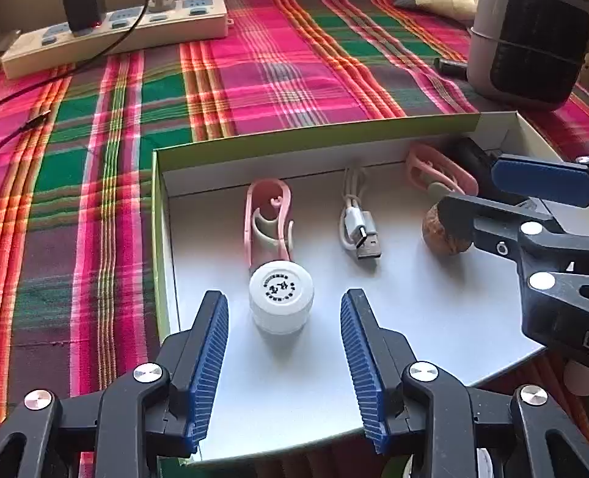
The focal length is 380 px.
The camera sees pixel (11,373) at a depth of 13cm.
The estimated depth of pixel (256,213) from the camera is 18cm.
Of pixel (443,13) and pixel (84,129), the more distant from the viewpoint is pixel (443,13).
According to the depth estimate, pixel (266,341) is 16cm from the camera.
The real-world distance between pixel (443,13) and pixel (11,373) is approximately 58cm.
